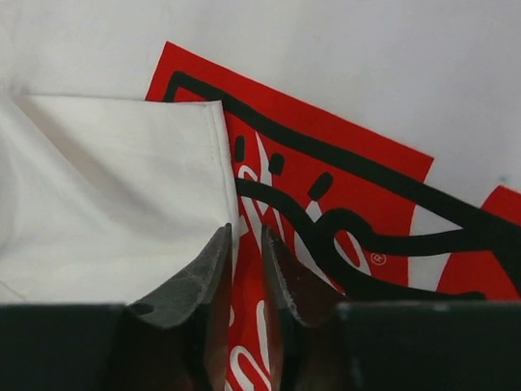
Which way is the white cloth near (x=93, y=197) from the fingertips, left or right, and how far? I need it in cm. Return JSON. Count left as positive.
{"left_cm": 7.9}

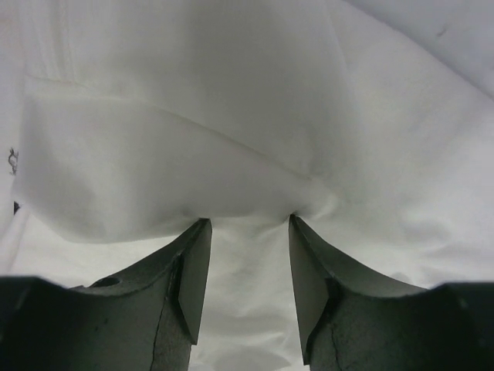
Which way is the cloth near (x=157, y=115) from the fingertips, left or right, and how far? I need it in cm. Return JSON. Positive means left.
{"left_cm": 3.6}

